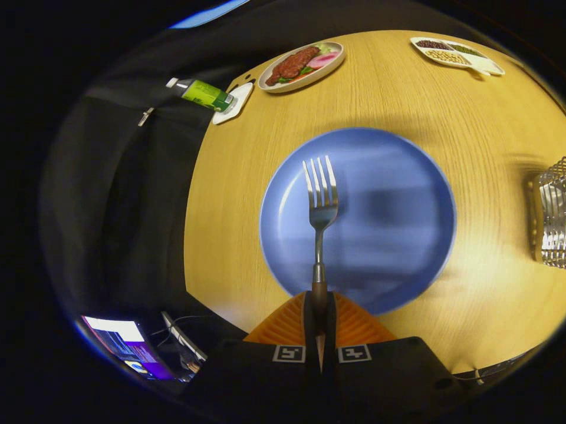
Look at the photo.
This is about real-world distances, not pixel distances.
(1) Checking: how far is the spot at pixel <162, 272> from the spot at pixel <281, 284>?
Solution: 33.8 inches
(2) Checking: how far is the spot at pixel <333, 95> from the spot at pixel <273, 171>?
Solution: 6.5 inches
(3) Checking: how far is the spot at pixel <358, 162> from the spot at pixel <250, 338>?
Solution: 7.9 inches
(4) Range to the spot at pixel <273, 171>?
Solution: 10.8 inches
(5) the depth at the spot at pixel <358, 162>?
Solution: 7.4 inches
